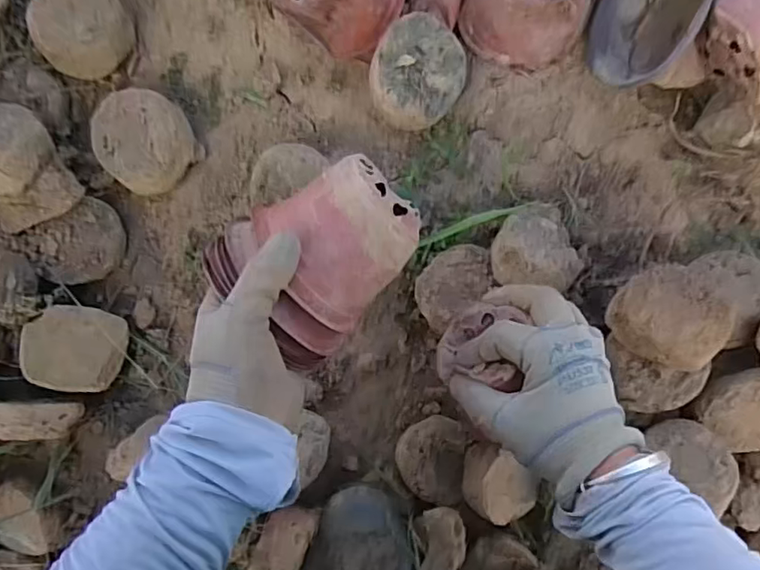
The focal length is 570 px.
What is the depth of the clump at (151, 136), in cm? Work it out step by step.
Edges: (99, 103), (185, 174)
True size ~ 9.1 cm
Size in the image = sqrt((185 - 99)**2 + (174 - 103)**2) = 112 px
Depth = focal length * true size / size in the image = 570 * 9.1 / 112 = 46.3 cm
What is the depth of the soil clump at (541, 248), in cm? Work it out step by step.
Edges: (490, 262), (583, 262)
True size ~ 7.2 cm
Size in the image = 583 - 490 = 93 px
Depth = focal length * true size / size in the image = 570 * 7.2 / 93 = 44.1 cm
